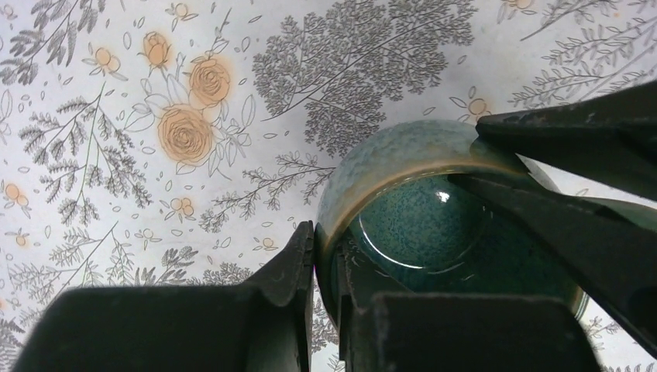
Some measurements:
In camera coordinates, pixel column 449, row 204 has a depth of 6.2 in.
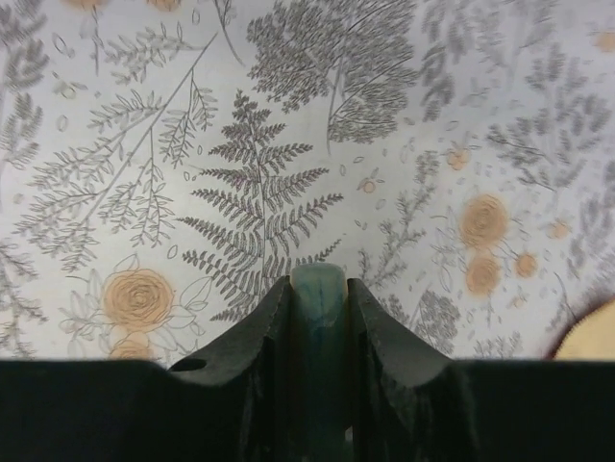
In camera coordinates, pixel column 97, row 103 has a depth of 9.0 in.
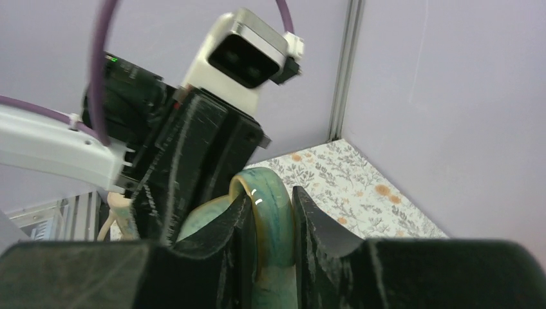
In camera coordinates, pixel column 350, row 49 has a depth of 30.2 in.
